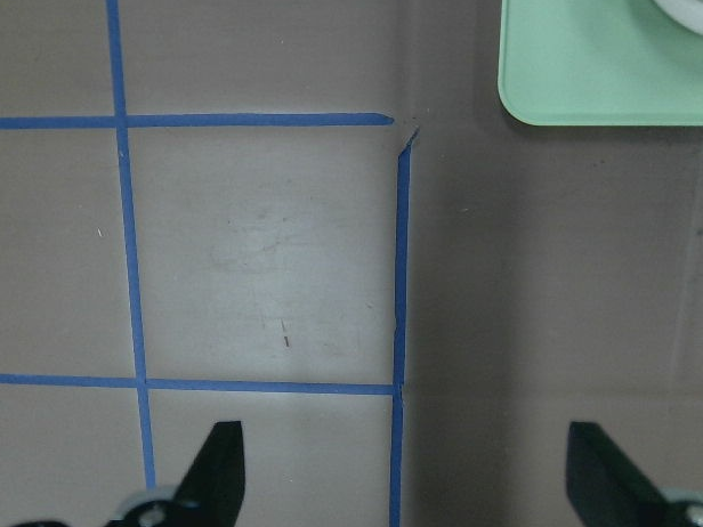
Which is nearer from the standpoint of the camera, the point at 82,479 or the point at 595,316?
the point at 595,316

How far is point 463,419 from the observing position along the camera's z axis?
19.22 inches

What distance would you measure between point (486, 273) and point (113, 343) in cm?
34.8

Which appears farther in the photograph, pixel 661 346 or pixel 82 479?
pixel 82 479

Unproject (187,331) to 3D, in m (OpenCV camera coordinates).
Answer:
(-0.150, 0.062, 0.491)

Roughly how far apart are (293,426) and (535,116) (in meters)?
0.347

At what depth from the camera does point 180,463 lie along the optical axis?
0.520 m

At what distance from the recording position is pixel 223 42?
438 millimetres

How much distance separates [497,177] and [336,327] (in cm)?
19.1

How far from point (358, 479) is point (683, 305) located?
330 millimetres

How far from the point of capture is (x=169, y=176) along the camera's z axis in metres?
0.463

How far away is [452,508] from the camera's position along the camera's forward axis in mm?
508

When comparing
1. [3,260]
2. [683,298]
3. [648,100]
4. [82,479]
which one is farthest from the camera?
[82,479]

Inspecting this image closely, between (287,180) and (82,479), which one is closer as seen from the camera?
(287,180)

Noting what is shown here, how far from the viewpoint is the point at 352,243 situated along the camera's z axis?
1.519ft

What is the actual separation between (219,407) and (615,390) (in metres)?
0.361

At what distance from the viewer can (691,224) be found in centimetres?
43.7

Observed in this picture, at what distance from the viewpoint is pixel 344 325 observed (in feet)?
1.570

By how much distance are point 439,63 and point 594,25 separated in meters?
0.122

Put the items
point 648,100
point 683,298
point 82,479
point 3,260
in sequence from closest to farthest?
point 648,100 < point 683,298 < point 3,260 < point 82,479

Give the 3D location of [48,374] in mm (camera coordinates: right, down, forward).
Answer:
(-290, 107, 512)

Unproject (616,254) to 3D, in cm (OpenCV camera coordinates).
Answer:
(22.4, -0.7, 44.7)

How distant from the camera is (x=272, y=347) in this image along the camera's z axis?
1.600 ft
